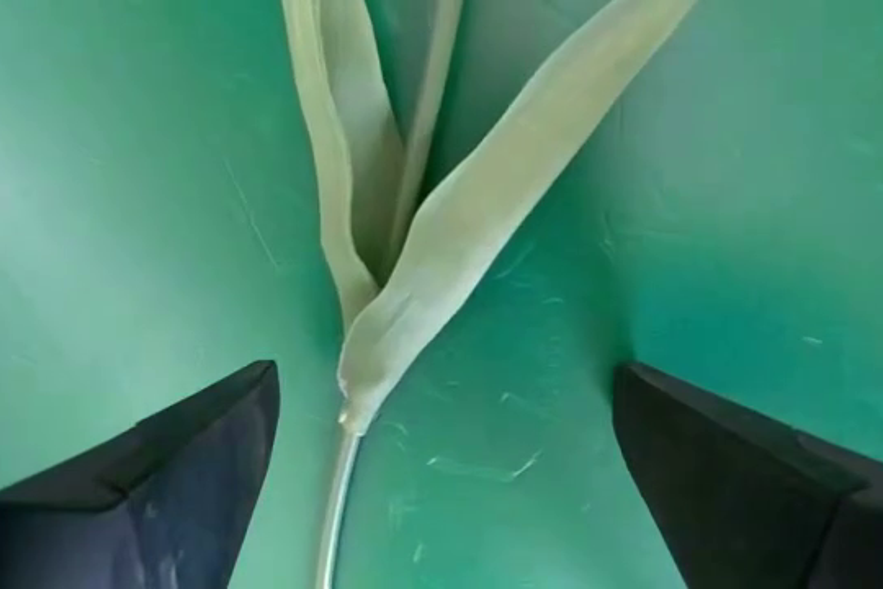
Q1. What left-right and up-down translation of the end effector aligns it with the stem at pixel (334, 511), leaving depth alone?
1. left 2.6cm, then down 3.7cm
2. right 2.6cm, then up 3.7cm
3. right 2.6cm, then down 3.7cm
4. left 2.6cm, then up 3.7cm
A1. 1

